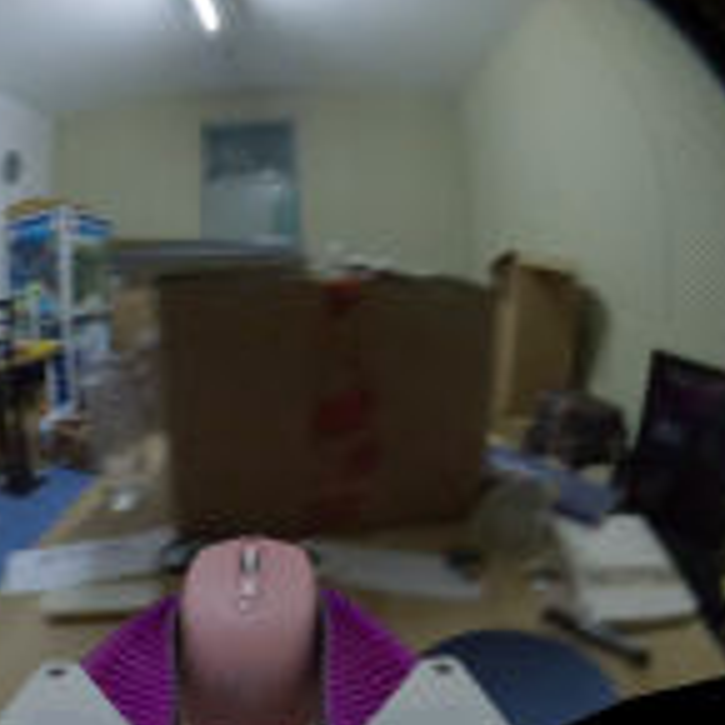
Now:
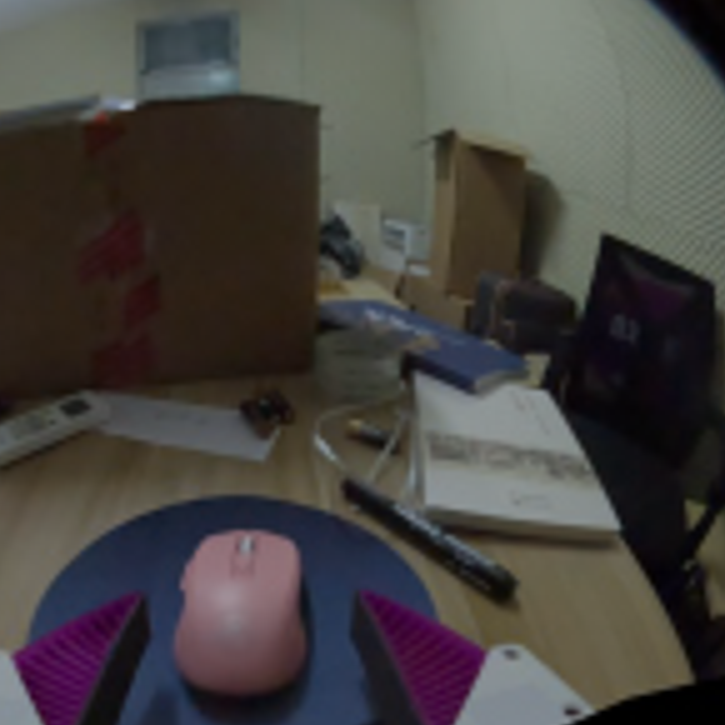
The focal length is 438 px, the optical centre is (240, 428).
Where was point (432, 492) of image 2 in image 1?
[596, 609]
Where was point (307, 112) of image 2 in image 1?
[489, 295]
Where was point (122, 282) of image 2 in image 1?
[344, 442]
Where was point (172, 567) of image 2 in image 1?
hidden
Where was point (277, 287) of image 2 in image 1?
[463, 450]
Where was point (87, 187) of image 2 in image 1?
[323, 350]
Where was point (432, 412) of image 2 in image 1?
[580, 550]
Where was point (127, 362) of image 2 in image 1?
[335, 513]
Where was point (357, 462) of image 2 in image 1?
[540, 593]
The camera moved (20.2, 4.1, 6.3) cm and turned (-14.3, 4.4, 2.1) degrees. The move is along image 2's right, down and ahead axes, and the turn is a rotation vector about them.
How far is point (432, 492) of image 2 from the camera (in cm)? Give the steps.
Match in image 1: (596, 609)
Lens distortion: too large to triangulate
Depth by eye: about 28.5 cm
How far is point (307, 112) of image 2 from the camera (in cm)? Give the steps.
Match in image 1: (489, 295)
Lens distortion: too large to triangulate
Depth by eye: about 35.5 cm
